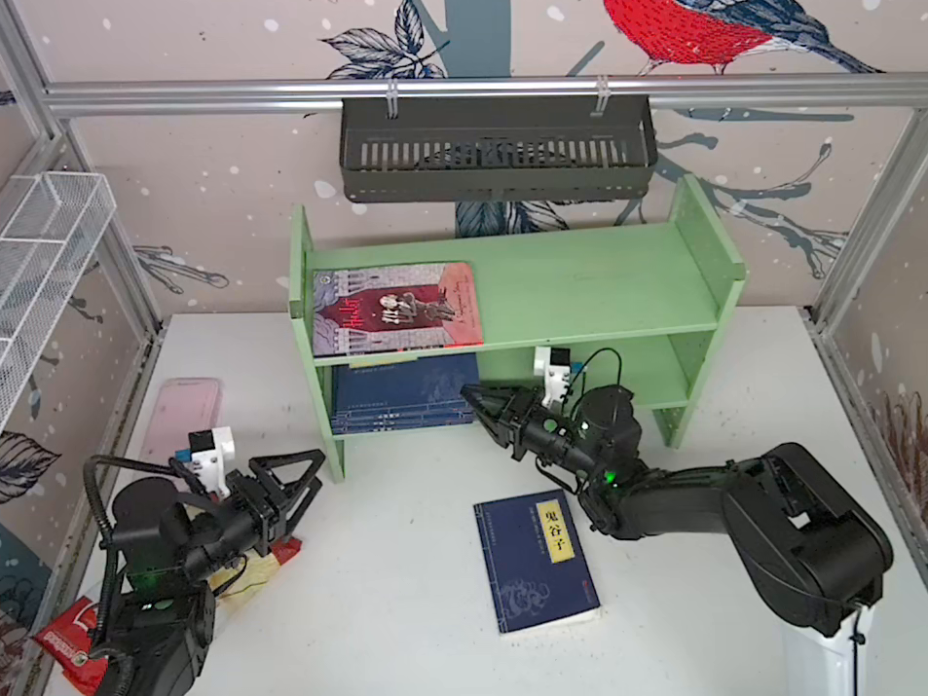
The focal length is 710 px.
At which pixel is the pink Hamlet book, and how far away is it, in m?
(356, 309), 0.847 m
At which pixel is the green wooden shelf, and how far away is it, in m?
(625, 307), 0.871 m
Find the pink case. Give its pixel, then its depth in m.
(181, 406), 1.076 m
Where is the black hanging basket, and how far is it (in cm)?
(506, 148), 107.1 cm
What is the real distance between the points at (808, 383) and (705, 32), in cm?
56.9
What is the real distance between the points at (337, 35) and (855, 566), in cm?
83.1
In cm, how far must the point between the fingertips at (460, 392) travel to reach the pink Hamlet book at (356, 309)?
16.9
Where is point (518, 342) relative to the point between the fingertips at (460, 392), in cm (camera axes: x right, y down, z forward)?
6.7, -6.1, -7.9
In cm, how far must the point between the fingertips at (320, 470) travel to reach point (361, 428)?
12.8
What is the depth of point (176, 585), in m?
0.651
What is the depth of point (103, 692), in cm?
52.6
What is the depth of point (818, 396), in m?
1.126
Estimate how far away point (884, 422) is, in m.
1.109
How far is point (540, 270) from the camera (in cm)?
90.0
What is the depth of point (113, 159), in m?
1.040
